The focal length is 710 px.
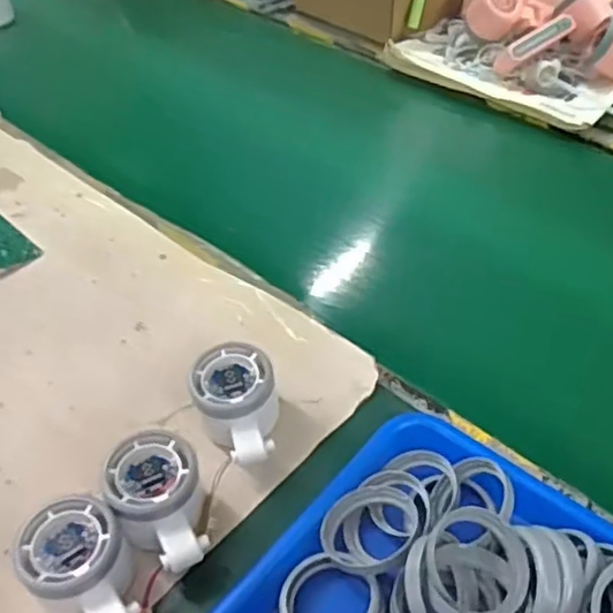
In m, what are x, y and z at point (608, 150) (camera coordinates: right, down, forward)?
(0.323, -0.166, 0.742)

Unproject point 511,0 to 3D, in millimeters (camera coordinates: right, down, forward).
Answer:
(246, -367, 839)

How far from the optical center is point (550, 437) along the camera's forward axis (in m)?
0.657

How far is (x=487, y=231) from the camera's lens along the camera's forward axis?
0.745 m

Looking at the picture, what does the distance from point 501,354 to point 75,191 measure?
17.77 inches

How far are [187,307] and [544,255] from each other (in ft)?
1.195

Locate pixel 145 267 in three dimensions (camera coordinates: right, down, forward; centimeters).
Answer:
(-14.0, -3.3, 62.3)

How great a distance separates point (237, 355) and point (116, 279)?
0.184 m

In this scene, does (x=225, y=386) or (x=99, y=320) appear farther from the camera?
(x=99, y=320)

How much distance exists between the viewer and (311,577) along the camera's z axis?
41.4 centimetres

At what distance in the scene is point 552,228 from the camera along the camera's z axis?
2.341 ft

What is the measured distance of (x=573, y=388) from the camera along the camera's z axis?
660mm

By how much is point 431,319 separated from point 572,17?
1.360ft

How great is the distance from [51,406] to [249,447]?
0.165 meters

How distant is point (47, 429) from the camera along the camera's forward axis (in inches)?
20.19

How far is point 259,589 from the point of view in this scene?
16.01 inches

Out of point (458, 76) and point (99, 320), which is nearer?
point (99, 320)

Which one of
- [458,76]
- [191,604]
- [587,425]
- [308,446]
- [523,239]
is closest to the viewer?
[191,604]

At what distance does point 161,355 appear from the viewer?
558 millimetres

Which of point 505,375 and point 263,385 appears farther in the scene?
point 505,375

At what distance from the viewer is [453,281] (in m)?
0.735

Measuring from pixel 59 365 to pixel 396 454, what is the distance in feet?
0.884

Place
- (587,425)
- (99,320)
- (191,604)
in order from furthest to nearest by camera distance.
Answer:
(587,425) > (99,320) > (191,604)
